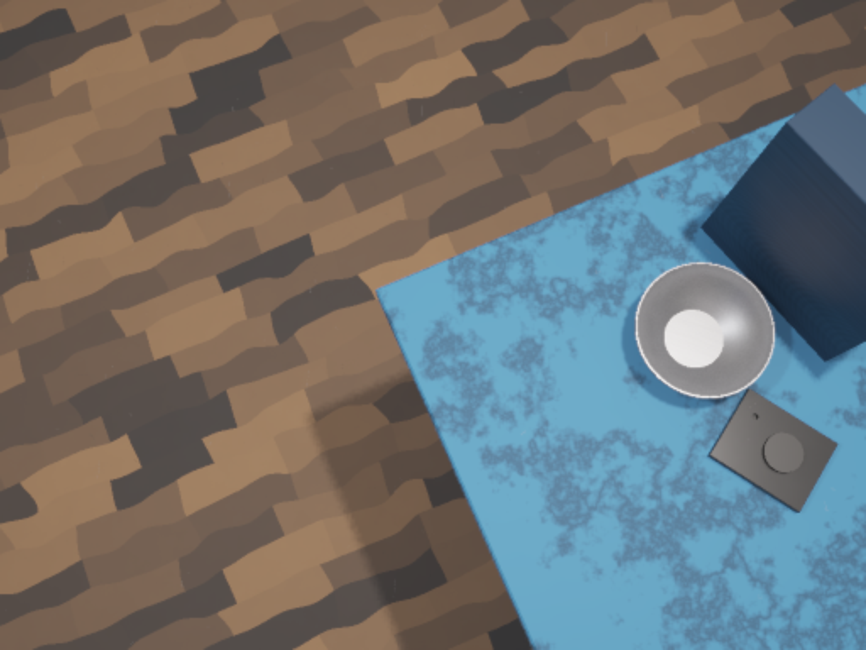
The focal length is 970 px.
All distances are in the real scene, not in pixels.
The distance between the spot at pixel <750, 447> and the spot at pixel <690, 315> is 5.4 inches.
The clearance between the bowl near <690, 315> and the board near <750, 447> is 0.7 inches.
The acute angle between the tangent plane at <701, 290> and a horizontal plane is 37°.
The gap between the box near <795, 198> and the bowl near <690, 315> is 0.7 inches.
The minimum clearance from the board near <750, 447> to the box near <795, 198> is 2.6 inches.
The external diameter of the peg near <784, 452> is 1.4 inches.
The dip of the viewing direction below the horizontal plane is 76°.
